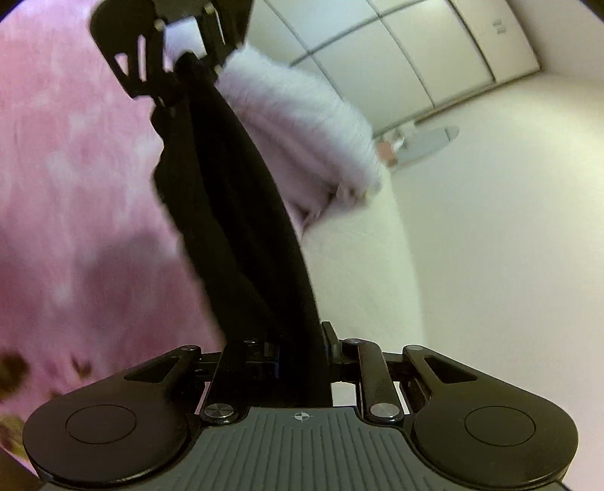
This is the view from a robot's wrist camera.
<question>Measure how much further back the spot at pixel (90, 83) is relative to the spot at pixel (67, 328). Use cm. Answer in JSON.</question>
<answer>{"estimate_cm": 13.9}</answer>
<question>Measure how much further back the spot at pixel (469, 93) is relative to the spot at pixel (130, 238). Use cm. Answer in JSON.</question>
<answer>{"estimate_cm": 127.1}</answer>
<question>Measure how much further back the spot at pixel (364, 283) is relative to the spot at pixel (118, 352). Use cm. Answer in JSON.</question>
<answer>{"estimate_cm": 32.2}</answer>
<question>Find the depth of the spot at pixel (118, 233). Use cm. Answer in JSON.</question>
<answer>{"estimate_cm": 33.0}</answer>
